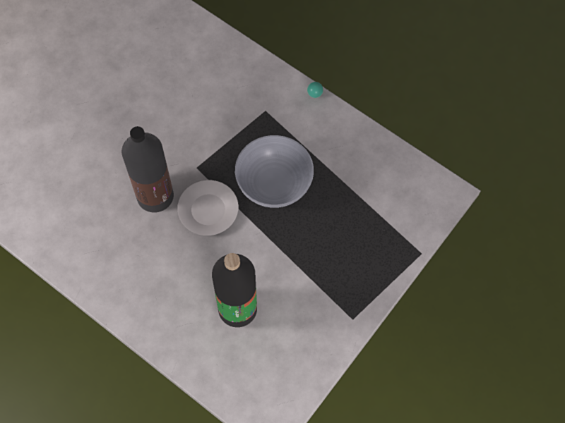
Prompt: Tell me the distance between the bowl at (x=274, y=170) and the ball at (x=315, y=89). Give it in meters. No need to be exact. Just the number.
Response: 0.2

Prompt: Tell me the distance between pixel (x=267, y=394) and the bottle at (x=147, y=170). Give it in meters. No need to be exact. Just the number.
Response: 0.5

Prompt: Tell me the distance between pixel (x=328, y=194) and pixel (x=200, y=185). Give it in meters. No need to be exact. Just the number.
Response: 0.3

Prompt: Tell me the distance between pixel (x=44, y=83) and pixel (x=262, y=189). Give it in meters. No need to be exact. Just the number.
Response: 0.6

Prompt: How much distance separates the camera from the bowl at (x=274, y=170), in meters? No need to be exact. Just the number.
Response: 2.2

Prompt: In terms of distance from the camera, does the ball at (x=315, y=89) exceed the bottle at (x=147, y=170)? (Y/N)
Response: Y

